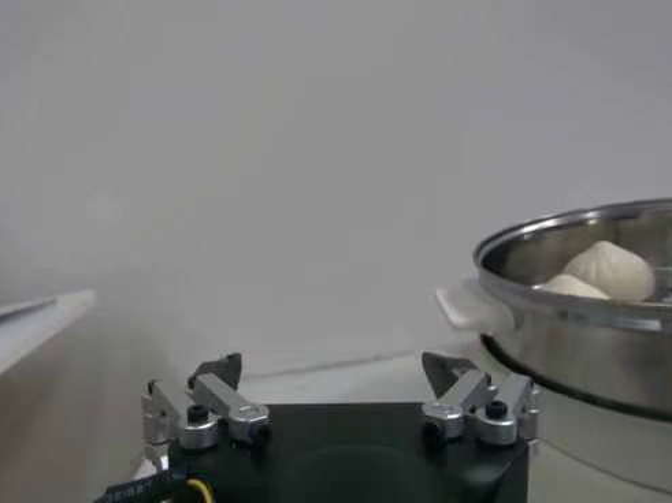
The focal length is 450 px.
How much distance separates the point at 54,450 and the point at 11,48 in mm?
651

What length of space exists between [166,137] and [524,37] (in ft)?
1.687

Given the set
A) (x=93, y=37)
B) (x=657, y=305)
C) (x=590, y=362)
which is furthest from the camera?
(x=93, y=37)

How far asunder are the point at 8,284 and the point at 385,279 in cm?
59.5

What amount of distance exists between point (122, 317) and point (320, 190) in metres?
0.376

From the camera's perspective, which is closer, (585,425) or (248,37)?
(585,425)

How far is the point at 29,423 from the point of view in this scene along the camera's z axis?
0.734 meters

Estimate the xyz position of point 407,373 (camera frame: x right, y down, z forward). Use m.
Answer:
(0.103, 0.179, 0.661)

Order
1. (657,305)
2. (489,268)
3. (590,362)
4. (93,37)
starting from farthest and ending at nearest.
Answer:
(93,37) > (489,268) > (590,362) > (657,305)

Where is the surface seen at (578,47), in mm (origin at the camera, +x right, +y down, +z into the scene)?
(326, -276, 624)

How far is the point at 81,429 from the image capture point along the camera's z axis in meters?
0.739

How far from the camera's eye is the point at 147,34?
0.606 m

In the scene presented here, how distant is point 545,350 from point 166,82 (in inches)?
22.74

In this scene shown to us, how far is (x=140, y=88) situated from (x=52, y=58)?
0.130m

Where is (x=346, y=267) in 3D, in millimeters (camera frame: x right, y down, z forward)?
(16, 24, 687)

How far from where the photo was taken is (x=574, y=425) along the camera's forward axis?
1.030 ft

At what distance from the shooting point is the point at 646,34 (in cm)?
62.5

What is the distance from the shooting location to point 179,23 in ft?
1.980

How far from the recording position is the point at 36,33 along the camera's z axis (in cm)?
60.1

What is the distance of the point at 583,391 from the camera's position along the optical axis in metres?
0.299

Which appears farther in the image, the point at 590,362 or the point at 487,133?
the point at 487,133

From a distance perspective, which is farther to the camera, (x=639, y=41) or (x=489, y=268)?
(x=639, y=41)

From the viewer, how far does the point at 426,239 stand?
680 mm
